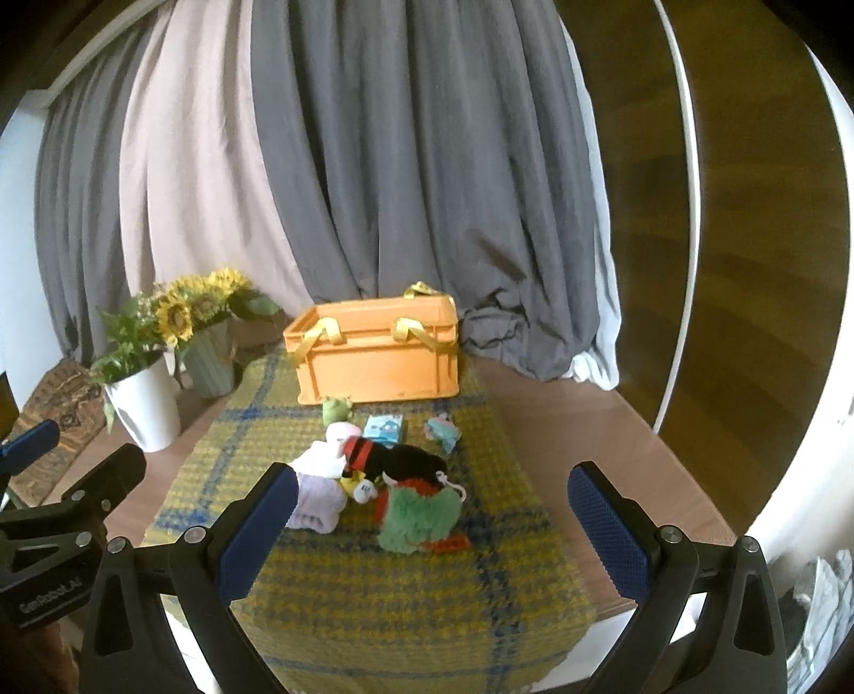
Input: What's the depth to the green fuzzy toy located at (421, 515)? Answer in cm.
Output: Estimated at 28.4 cm.
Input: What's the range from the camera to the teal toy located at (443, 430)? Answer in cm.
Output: Estimated at 44.1 cm.
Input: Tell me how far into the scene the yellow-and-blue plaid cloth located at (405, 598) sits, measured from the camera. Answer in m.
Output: 0.246 m, roughly.
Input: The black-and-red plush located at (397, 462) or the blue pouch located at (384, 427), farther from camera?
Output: That's the blue pouch.
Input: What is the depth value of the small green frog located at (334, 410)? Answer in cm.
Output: Approximately 48.7 cm.
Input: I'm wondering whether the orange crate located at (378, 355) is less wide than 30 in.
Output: yes
